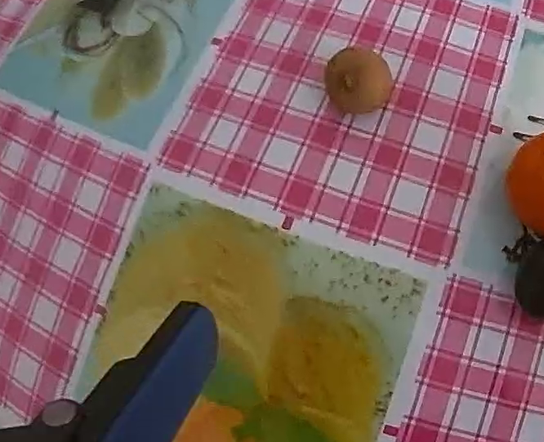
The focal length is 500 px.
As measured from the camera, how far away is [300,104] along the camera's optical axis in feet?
0.654

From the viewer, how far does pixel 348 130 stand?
0.193m

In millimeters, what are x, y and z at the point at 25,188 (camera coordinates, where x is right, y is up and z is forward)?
(-115, 11, 210)

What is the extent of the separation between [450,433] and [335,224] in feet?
0.285

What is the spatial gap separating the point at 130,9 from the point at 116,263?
0.123 m

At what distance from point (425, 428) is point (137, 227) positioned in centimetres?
13.0

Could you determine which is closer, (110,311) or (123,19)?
(110,311)

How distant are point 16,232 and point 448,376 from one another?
18.6 centimetres

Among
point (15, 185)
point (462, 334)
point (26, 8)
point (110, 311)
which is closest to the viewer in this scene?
point (462, 334)

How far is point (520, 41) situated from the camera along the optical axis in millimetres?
191

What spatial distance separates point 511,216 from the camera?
6.82 inches

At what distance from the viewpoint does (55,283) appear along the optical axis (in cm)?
19.6

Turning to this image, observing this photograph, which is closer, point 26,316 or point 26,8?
point 26,316

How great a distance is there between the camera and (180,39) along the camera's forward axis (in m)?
0.218

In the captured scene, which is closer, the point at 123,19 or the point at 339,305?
the point at 339,305

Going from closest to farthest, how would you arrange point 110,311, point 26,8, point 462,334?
point 462,334 → point 110,311 → point 26,8

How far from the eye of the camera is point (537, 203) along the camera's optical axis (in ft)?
0.489

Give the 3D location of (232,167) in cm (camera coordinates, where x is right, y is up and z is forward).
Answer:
(-1.6, 2.0, 19.6)

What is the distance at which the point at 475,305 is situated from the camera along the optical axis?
6.60 inches

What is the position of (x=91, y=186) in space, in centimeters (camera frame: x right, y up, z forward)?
(-7.8, 1.2, 20.4)

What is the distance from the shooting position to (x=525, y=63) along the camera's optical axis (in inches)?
7.39

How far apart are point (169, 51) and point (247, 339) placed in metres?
0.128

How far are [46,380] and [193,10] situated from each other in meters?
0.174
